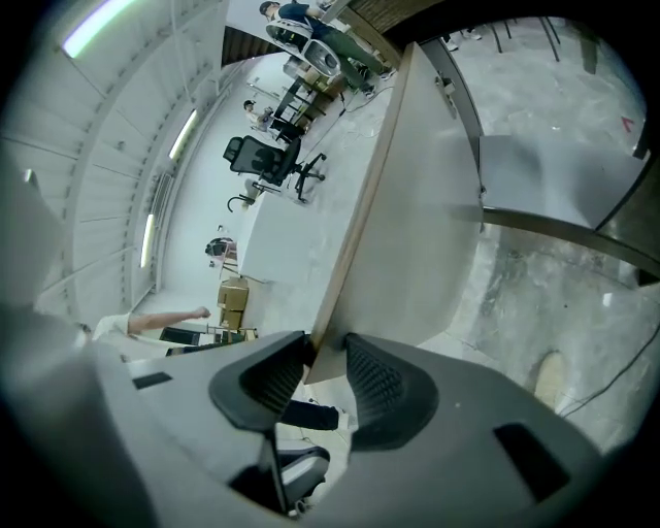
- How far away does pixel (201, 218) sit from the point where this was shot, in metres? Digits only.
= 3.29
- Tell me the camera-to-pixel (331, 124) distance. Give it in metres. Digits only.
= 2.01
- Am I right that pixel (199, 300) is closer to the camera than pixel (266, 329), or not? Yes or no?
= no
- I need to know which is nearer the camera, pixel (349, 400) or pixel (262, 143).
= pixel (349, 400)
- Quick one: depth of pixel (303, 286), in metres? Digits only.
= 1.46
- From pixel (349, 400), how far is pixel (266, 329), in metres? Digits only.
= 1.60
